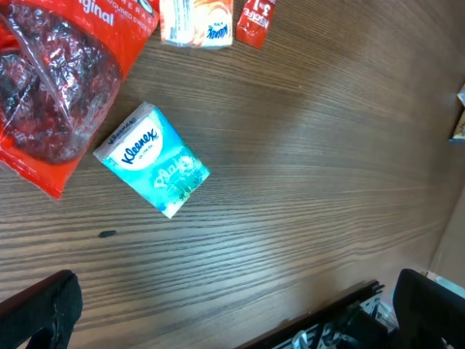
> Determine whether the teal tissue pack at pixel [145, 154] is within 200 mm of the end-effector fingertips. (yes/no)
Yes
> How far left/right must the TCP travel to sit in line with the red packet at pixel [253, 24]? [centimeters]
Right: 1.3 cm
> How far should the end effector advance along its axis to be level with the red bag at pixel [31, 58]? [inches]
Approx. 2.9 in
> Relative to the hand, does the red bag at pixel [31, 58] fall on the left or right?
Left
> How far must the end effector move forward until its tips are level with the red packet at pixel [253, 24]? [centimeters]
Approx. 21.8 cm
